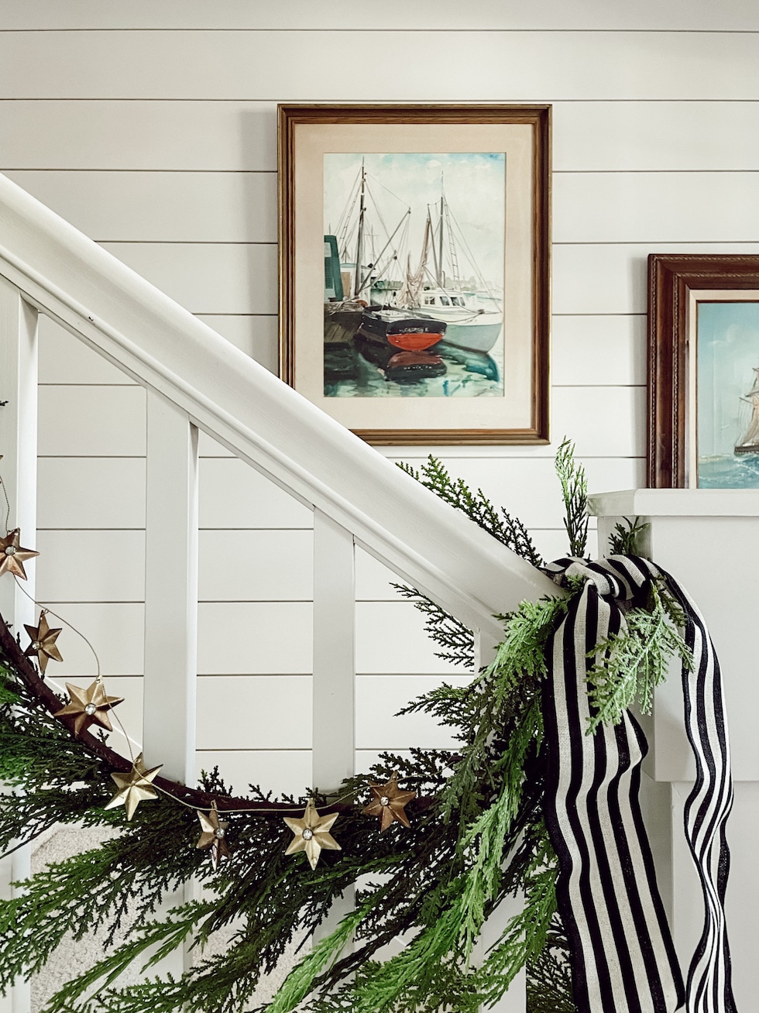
Input: Distance of the green cedar sprig at pixel <636, 657> from the lens? A rough figure will do.
Output: 939 mm
Input: I'd like the distance from the camera to the white wooden baluster at pixel <171, 602>. A rough figure will do.
Output: 1085 mm
Input: What is the distance between the camera and the gold metal star ornament at pixel <312, 834>? A rough figure will do.
Output: 1016 mm
Input: Report the depth value at the surface at <293, 466>. A rough figure will do.
Output: 1082 mm
Input: Range to the surface at <341, 513>? A rough figure will do.
Output: 1077 mm
Input: Measure the white wooden baluster at pixel <171, 602> to the green cedar sprig at pixel <636, 657>, straight line. A rough figure will do.
Output: 470 mm
